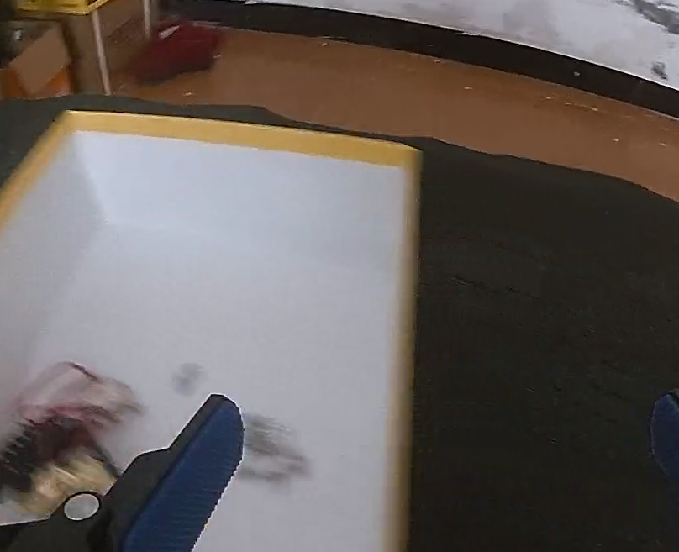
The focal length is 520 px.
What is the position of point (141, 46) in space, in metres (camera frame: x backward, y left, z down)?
(-1.344, 0.613, -0.654)

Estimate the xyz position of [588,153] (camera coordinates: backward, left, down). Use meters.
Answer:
(-1.276, -0.679, -0.340)

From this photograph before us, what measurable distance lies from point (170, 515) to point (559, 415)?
0.959 ft

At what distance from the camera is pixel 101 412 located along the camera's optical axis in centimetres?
29.4

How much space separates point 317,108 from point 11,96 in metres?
0.79

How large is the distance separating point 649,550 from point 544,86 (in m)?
1.54

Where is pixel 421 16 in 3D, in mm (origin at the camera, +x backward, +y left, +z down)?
(-1438, -227, -801)

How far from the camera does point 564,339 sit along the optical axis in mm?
351

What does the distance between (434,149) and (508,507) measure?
336mm

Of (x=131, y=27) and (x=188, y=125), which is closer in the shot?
(x=188, y=125)

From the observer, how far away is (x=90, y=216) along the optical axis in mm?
370

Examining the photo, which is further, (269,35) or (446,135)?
(269,35)

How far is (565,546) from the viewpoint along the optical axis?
0.837 ft

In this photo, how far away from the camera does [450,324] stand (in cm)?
35.7

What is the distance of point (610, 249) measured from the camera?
41.1 centimetres

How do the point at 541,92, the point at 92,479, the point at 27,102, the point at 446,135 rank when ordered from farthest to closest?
1. the point at 541,92
2. the point at 446,135
3. the point at 27,102
4. the point at 92,479

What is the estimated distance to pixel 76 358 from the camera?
316mm

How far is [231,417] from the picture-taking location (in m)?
0.11

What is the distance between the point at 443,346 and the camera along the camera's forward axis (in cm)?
34.5

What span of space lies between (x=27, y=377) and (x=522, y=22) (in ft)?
5.14

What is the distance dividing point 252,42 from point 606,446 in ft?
5.12

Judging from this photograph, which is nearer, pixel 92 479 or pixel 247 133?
pixel 92 479

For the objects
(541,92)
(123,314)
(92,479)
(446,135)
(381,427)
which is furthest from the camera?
(541,92)
